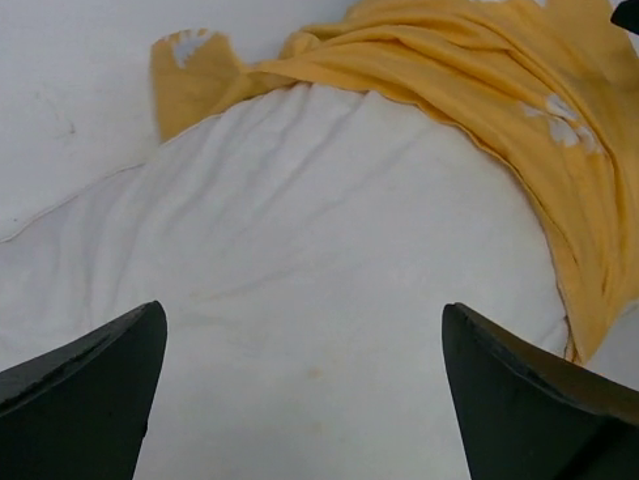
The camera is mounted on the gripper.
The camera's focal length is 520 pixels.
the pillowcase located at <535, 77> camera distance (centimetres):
38
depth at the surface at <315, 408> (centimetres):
30
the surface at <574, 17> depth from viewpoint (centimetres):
41
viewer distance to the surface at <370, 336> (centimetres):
32
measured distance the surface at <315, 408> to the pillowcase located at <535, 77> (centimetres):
28
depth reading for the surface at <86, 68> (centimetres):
49
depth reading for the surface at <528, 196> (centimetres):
35
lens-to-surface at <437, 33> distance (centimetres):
38
